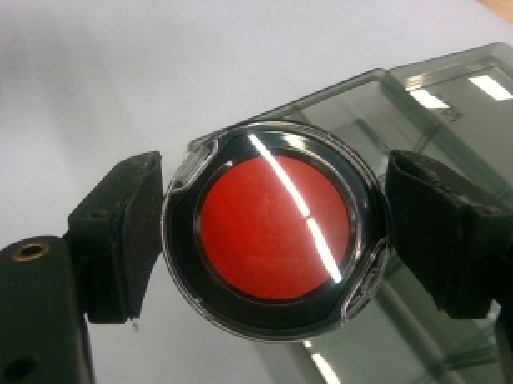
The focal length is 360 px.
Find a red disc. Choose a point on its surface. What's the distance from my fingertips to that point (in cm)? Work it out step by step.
Where the fingertips would meet: at (276, 205), depth ≈ 11.2 cm
Red disc: at (273, 218), depth ≈ 8.7 cm
Forward = object depth − fingertip depth = 8.7 − 11.2 = -2.5 cm
Right of the fingertips ≈ -0.2 cm
Down from the fingertips ≈ 0.2 cm
Total distance = √(forward² + right² + down²) = √((-2.5)² + (-0.2)² + 0.2²) = 2.5 cm
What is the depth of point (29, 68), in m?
0.27
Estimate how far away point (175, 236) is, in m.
0.09
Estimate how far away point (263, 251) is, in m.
0.08
